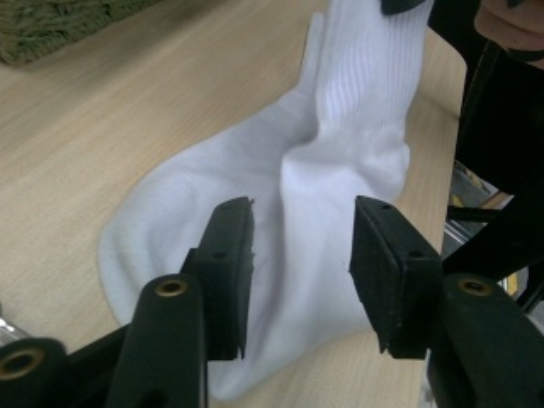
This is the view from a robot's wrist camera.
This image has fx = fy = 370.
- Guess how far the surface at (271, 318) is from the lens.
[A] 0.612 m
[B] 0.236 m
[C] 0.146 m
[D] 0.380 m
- [C] 0.146 m
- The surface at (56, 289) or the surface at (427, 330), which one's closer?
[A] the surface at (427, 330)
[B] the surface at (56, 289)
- [A] the surface at (427, 330)
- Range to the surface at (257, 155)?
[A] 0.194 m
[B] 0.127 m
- [A] 0.194 m
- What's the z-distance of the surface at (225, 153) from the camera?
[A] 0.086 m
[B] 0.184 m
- [B] 0.184 m
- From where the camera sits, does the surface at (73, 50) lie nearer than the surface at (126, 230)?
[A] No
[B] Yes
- [A] No
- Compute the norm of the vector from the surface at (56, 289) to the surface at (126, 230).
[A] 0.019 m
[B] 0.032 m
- [B] 0.032 m
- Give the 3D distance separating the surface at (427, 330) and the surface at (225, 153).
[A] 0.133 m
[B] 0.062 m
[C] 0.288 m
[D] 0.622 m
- [A] 0.133 m
